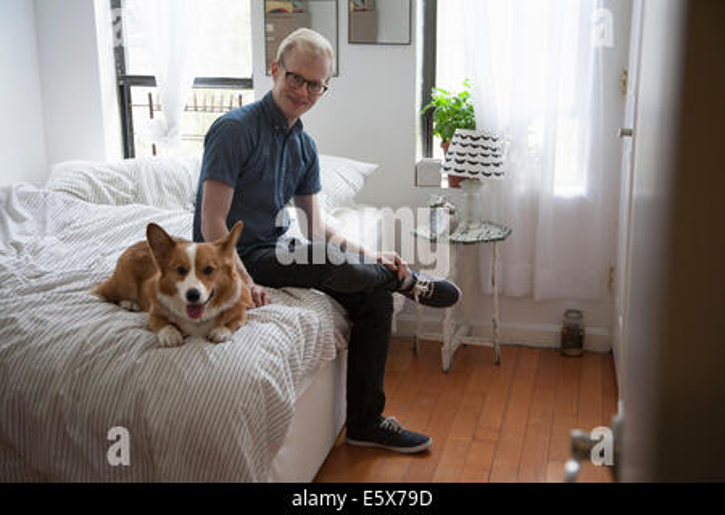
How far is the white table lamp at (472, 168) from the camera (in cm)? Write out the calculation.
Endpoints: (496, 136), (459, 229)
Real size ≈ 37.9 cm
Apparent size = sqrt((496 - 459)^2 + (229 - 136)^2) = 100 px
Focal length ≈ 770 px
Depth = focal length * real size / apparent size = 770 * 37.9 / 100 = 291.8 cm
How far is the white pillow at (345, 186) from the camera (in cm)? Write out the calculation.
Endpoints: (319, 167), (377, 167)
Real size ≈ 23.6 cm
Apparent size = 377 - 319 = 58 px
Depth = focal length * real size / apparent size = 770 * 23.6 / 58 = 313.3 cm
